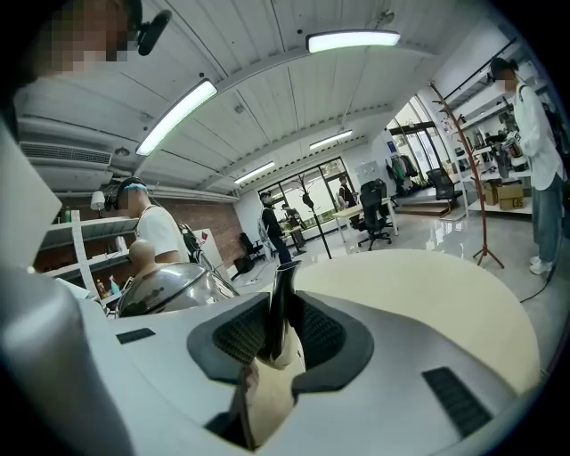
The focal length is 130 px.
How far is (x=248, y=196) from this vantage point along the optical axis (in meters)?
5.026

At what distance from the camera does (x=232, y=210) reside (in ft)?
17.044

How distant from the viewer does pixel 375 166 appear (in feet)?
13.280

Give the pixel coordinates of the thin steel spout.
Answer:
[280, 303]

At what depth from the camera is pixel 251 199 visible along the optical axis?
5.021 meters

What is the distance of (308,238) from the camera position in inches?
197.38

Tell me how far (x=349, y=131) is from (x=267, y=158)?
96.10 inches

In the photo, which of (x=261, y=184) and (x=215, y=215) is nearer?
(x=215, y=215)

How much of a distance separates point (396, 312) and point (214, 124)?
9.407 ft

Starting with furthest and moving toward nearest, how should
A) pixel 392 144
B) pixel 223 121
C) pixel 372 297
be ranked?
1. pixel 392 144
2. pixel 223 121
3. pixel 372 297

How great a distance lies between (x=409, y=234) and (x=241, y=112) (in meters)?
3.712

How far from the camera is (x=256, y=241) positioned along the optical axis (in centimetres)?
517.3

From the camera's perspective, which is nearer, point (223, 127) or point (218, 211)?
point (223, 127)

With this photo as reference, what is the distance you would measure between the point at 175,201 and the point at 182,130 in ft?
6.241

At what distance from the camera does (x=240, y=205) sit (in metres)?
5.118

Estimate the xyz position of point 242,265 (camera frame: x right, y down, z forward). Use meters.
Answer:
(-1.372, 1.178, 4.122)

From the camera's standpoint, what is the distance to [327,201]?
4811mm

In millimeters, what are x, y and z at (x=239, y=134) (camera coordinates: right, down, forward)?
(-919, -1885, 2267)
